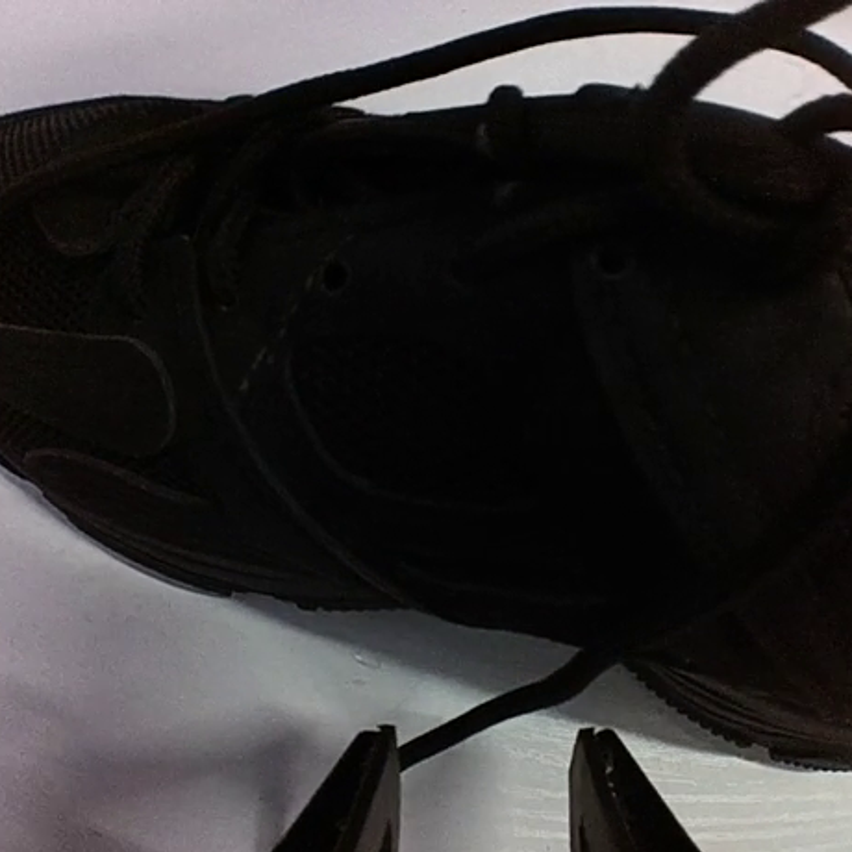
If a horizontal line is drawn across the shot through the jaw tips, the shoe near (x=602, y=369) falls above it.
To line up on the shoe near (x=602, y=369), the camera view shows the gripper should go up.
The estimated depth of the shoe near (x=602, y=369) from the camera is 5.8 cm.
